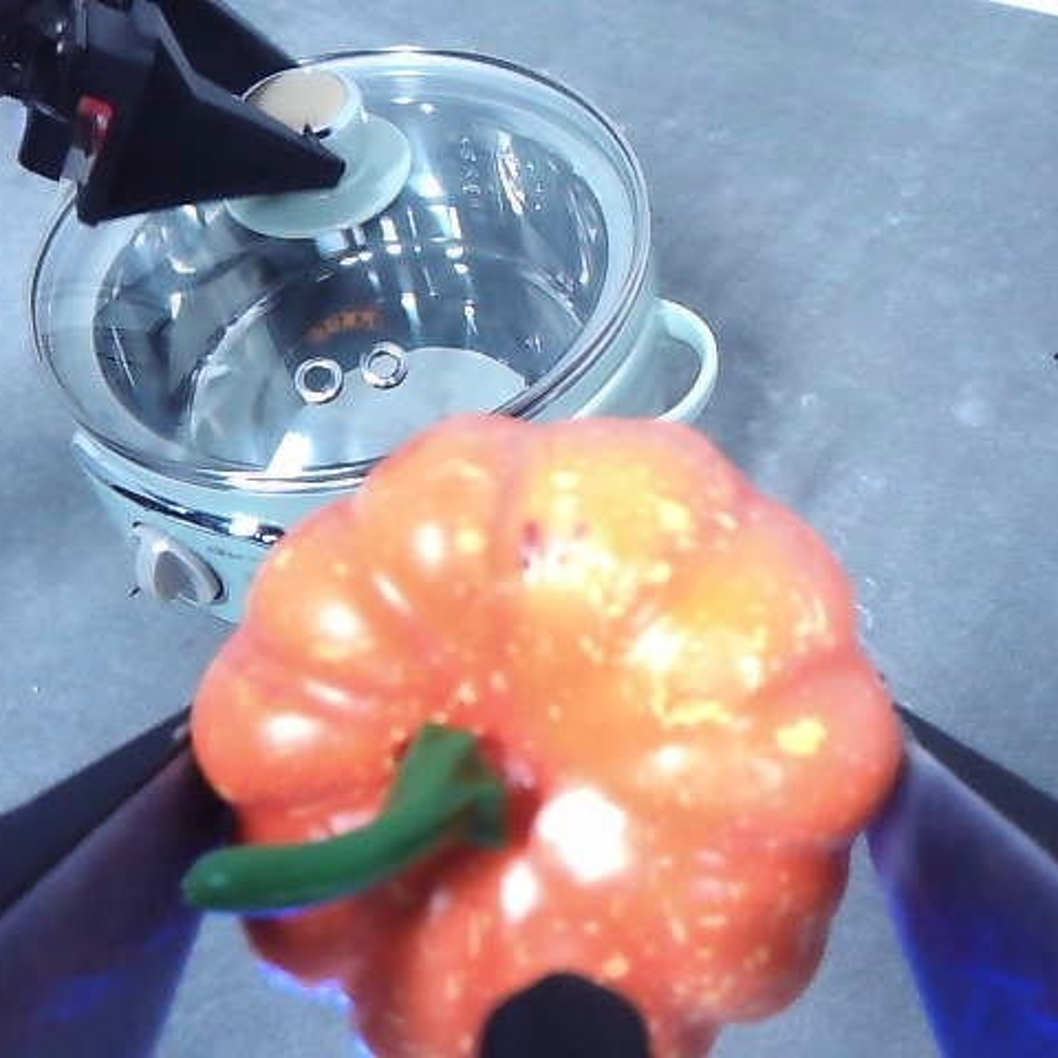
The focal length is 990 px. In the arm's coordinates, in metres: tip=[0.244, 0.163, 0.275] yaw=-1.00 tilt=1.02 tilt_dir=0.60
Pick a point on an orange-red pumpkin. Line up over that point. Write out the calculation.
Orange-red pumpkin: at (554, 730)
Where the gripper would land: (548, 717)
Offset right in the image ≈ 0.002 m
Offset up in the image ≈ -0.018 m
Image right, in the arm's axes = (cos(yaw), sin(yaw)) = (cos(-1.00), sin(-1.00)) = (0.540, -0.841)
Image up, in the arm's axes = (-sin(yaw), cos(yaw)) = (0.841, 0.540)
Move = offset right × image right + offset up × image up = 0.002 × (0.540, -0.841) + (-0.018) × (0.841, 0.540) = (-0.014, -0.011) m
New position = tip + move = (0.244, 0.163) + (-0.014, -0.011) = (0.230, 0.152) m
Distance to move = √((-0.014)² + (-0.011)²) = 0.018 m
Lined up to begin with (within 0.02 m)? 0.018 < 0.02, so yes
